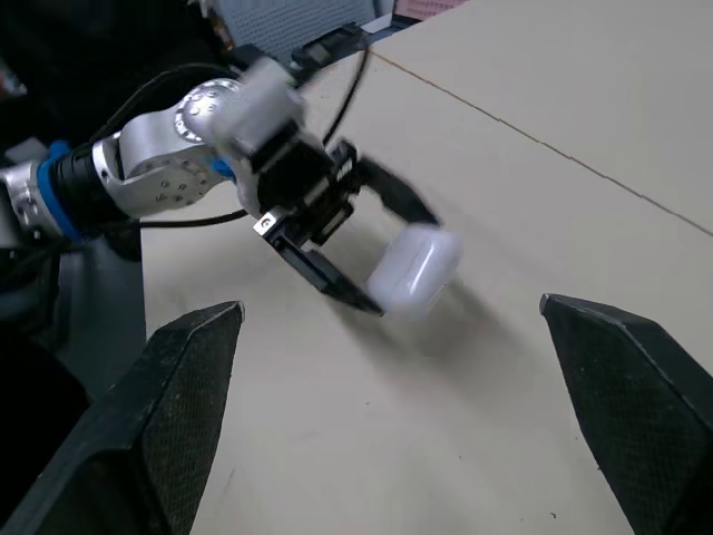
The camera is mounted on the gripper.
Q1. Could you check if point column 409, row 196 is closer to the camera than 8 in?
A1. no

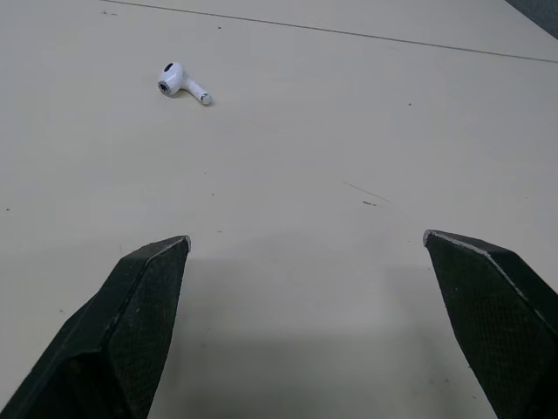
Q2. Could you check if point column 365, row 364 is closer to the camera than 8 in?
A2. yes

